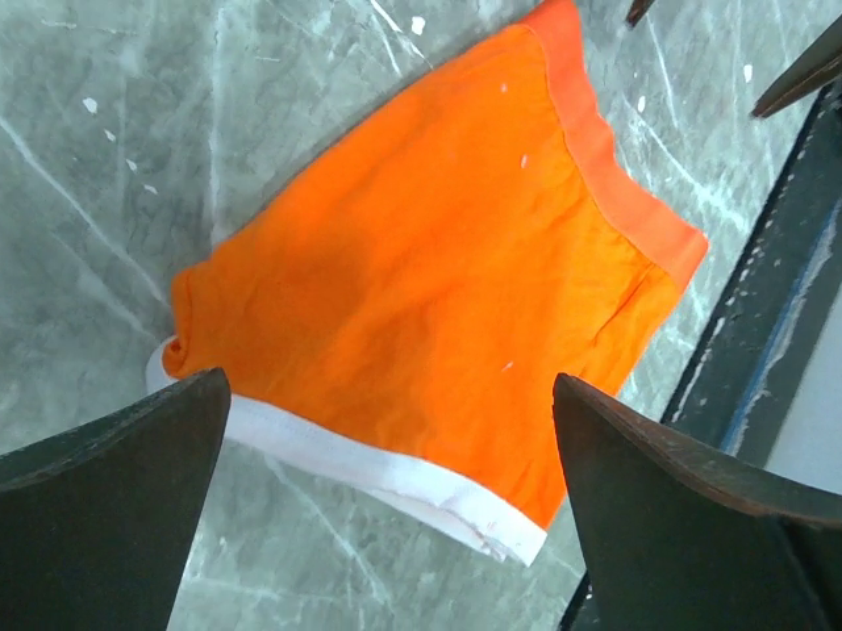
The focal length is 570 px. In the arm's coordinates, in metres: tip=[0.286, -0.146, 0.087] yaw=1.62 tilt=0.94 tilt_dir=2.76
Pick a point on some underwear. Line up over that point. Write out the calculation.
Underwear: at (461, 266)
Spot straight below the gripper: (311, 359)
Error right in the picture ≈ 0.066 m
Error up in the picture ≈ 0.034 m
Picture right, in the arm's axes = (cos(yaw), sin(yaw)) = (cos(1.62), sin(1.62)) = (-0.049, 0.999)
Picture up, in the arm's axes = (-sin(yaw), cos(yaw)) = (-0.999, -0.049)
Move = error right * picture right + error up * picture up = 0.066 * (-0.049, 0.999) + 0.034 * (-0.999, -0.049) = (-0.037, 0.064) m
Target = tip + move = (0.286, -0.146) + (-0.037, 0.064) = (0.249, -0.082) m
Length of the move = sqrt((-0.037)^2 + 0.064^2) = 0.074 m
Lined up before moving (within 0.02 m)? 0.074 >= 0.02, so no
